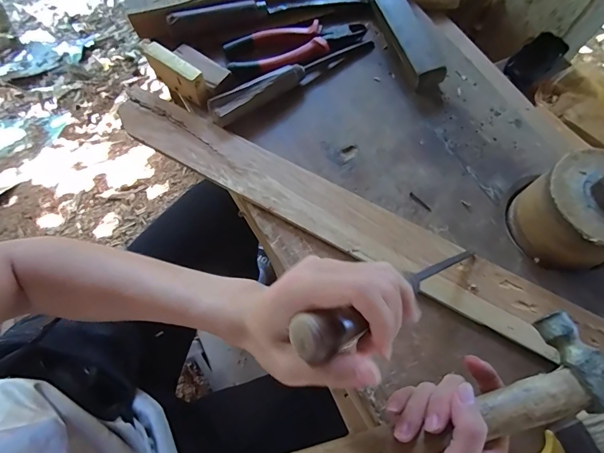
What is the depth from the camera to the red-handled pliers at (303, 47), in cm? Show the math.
Edges: (227, 60), (366, 27)
True size across the view ≈ 18.5 cm
Size in the image = √((366 − 227)² + (60 − 27)²) = 143 px
Focal length ≈ 370 px
Distance from the camera = focal length × true size / size in the image = 370 × 18.5 / 143 = 47.9 cm
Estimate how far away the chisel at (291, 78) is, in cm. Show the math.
Edges: (213, 120), (372, 41)
True size across the view ≈ 22.2 cm
Size in the image = √((372 − 213)² + (120 − 41)²) = 178 px
Distance from the camera = focal length × true size / size in the image = 370 × 22.2 / 178 = 46.1 cm
